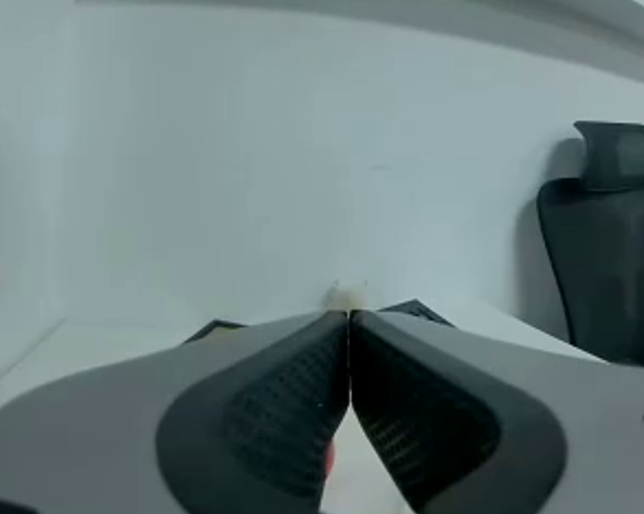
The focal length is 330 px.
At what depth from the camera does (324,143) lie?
1.874ft

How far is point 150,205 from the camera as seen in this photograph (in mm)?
545

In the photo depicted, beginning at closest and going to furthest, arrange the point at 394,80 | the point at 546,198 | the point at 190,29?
the point at 190,29
the point at 394,80
the point at 546,198

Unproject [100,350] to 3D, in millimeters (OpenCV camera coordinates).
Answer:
(-340, 161, 489)

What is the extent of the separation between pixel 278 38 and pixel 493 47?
0.487 meters

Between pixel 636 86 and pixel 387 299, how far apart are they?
104.7 cm

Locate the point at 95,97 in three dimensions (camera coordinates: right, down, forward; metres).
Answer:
(-0.405, -0.250, 0.477)

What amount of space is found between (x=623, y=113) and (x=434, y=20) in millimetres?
706

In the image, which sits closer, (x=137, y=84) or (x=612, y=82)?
(x=137, y=84)

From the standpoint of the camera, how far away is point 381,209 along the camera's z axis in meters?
0.624

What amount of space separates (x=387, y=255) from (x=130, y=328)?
48.8 cm

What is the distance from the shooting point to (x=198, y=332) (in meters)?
0.575

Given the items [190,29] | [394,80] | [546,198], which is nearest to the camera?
[190,29]

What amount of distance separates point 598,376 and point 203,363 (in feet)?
0.277

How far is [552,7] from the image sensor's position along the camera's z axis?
1.906ft

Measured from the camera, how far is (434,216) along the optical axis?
64.9cm

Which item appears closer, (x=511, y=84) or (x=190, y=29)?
(x=190, y=29)

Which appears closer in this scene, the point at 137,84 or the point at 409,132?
the point at 137,84

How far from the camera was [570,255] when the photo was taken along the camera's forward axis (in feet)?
2.148

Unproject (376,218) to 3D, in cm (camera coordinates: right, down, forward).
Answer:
(10.4, -7.1, 62.6)

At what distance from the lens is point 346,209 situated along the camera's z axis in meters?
0.610

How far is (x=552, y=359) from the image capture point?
70mm

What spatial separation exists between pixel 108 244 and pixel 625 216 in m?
1.125
